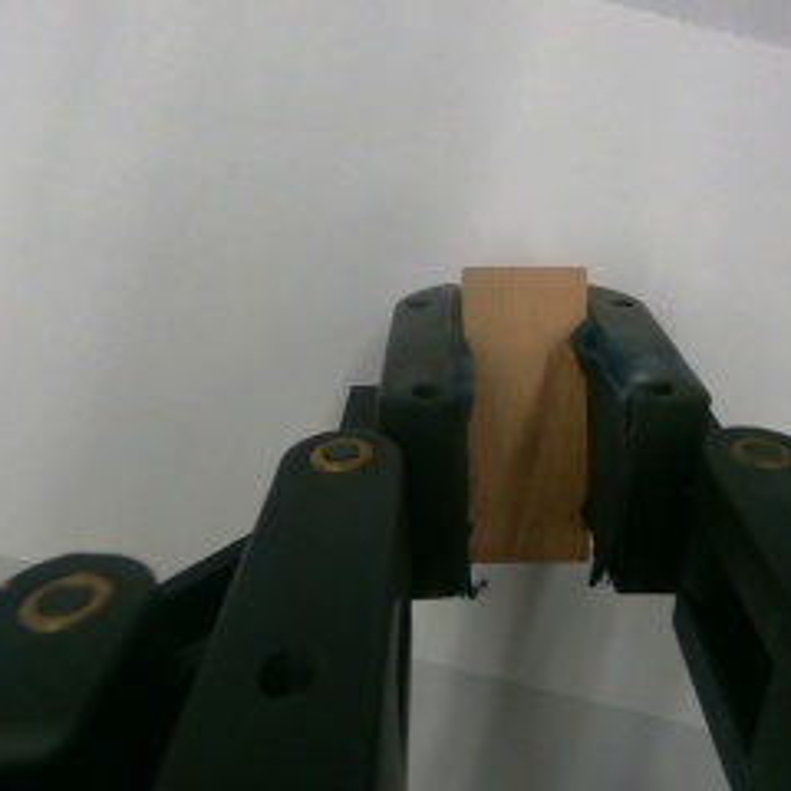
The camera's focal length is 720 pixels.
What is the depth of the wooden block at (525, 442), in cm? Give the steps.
Actual size: about 4.0 cm
Endpoints: (523, 267), (527, 557)
Size in the image = sqrt((527 - 523)^2 + (557 - 267)^2) = 290 px
Distance = focal length * actual size / size in the image = 720 * 4.0 / 290 = 9.9 cm
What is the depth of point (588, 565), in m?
0.106
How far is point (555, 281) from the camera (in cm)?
9.8
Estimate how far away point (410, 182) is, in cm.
10.7
